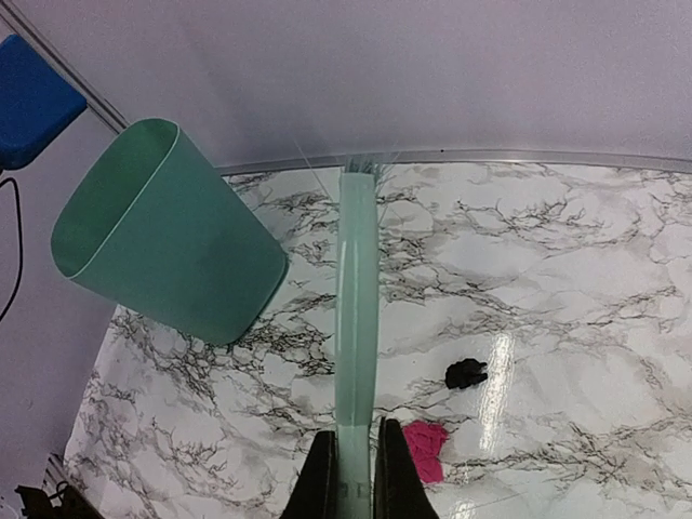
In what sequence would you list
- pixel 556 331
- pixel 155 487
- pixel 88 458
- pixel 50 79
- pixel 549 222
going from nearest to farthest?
pixel 50 79
pixel 556 331
pixel 549 222
pixel 155 487
pixel 88 458

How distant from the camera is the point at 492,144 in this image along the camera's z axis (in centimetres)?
50.3

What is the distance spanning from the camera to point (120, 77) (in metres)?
0.58

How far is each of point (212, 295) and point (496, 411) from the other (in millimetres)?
349

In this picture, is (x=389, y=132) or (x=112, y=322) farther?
(x=112, y=322)

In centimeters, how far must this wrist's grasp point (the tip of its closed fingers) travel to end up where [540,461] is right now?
31.9

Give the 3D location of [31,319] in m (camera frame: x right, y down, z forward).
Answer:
(-0.616, 0.127, 0.571)

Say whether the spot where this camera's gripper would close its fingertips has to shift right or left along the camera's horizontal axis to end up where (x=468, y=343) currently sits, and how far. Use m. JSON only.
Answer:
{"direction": "right", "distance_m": 0.144}

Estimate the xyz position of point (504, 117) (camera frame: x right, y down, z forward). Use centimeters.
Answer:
(22.9, -19.1, 45.2)

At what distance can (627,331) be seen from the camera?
31.1 centimetres

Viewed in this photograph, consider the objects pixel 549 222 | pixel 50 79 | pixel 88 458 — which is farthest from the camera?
pixel 88 458

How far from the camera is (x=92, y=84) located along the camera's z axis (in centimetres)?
61.7

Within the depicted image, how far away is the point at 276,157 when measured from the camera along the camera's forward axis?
69.8cm

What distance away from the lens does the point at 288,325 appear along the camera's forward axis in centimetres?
49.5

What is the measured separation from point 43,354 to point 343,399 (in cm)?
81.2

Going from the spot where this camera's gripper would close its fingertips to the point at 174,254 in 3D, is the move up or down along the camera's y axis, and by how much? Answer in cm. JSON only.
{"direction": "up", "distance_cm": 5.4}

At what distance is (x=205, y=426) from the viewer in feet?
1.53

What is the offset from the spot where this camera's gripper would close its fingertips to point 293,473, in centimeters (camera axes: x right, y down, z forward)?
(-5.2, 20.3, 29.4)

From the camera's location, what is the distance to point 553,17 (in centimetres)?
29.8

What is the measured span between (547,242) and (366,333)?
1.329 feet

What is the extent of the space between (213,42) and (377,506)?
1.913 feet

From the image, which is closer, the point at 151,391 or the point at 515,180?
the point at 515,180

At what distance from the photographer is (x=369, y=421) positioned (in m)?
0.09

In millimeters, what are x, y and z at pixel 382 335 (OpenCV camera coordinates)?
(54, 94, 434)

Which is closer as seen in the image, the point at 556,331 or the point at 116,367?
the point at 556,331

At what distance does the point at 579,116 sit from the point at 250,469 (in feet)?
2.05

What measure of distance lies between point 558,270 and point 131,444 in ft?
2.23
